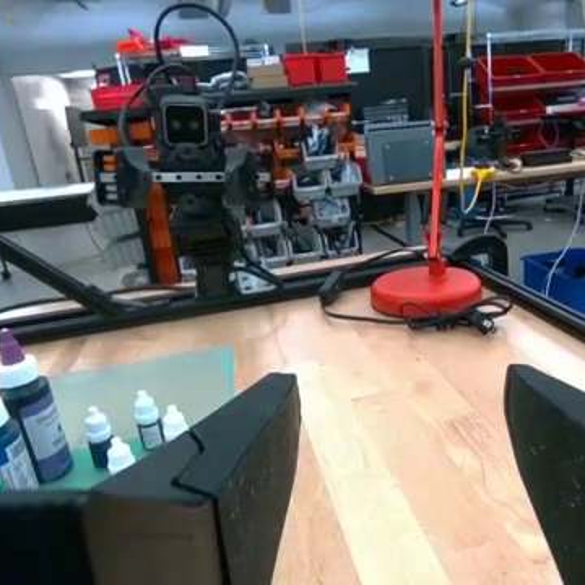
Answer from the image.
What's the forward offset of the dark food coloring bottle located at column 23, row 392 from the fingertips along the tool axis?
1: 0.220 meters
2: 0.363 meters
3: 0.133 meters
1
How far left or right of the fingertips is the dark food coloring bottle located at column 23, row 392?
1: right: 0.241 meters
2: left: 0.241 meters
2
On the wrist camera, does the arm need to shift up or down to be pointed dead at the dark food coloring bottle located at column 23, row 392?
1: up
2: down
2
